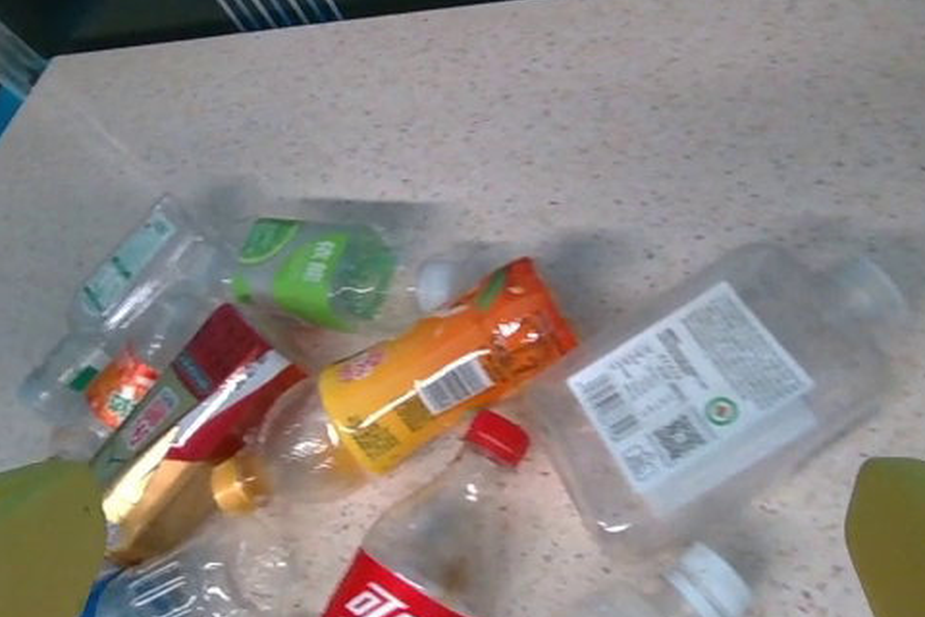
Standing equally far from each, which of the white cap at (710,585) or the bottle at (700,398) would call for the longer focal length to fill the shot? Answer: The white cap
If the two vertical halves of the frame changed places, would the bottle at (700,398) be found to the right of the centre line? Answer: No
